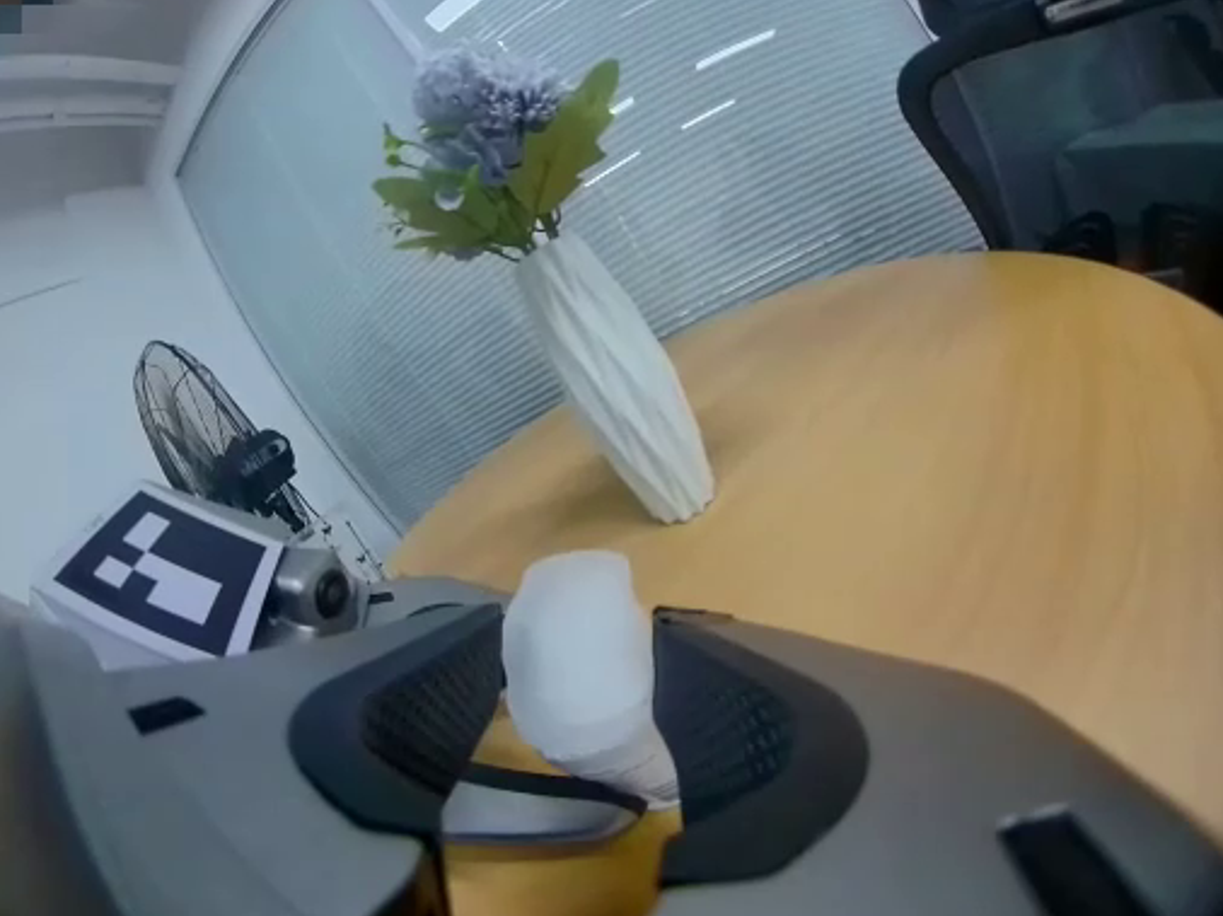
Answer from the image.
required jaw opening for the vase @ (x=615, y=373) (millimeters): 69
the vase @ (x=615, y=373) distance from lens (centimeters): 21.3
